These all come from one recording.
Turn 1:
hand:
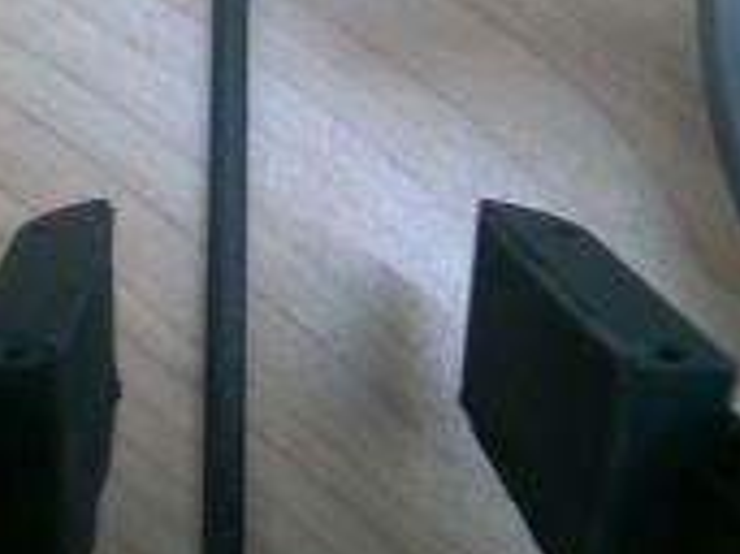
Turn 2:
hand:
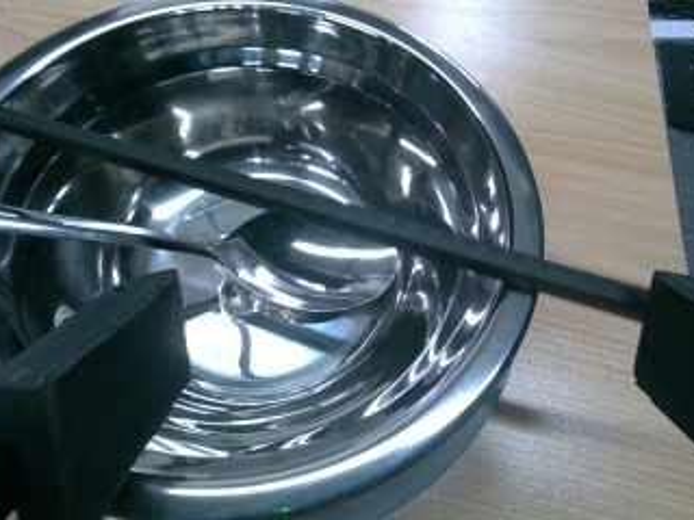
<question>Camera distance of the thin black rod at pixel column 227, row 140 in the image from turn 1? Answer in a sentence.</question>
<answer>That's 12.6 centimeters.</answer>
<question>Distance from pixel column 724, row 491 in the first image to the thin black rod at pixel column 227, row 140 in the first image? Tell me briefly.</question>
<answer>~7.6 centimeters</answer>
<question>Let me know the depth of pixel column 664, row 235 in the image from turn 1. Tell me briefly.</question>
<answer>Roughly 13.6 centimeters.</answer>
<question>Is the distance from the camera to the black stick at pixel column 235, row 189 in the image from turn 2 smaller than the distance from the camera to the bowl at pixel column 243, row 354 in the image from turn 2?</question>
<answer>Yes</answer>
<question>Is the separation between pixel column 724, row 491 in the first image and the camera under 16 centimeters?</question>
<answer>Yes</answer>
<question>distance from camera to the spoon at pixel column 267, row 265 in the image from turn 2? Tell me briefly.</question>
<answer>Depth: 13.5 centimeters.</answer>
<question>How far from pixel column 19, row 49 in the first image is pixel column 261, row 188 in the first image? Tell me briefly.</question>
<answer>Roughly 3.9 centimeters.</answer>
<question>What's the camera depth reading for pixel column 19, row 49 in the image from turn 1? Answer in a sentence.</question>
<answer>Its depth is about 12.4 centimeters.</answer>
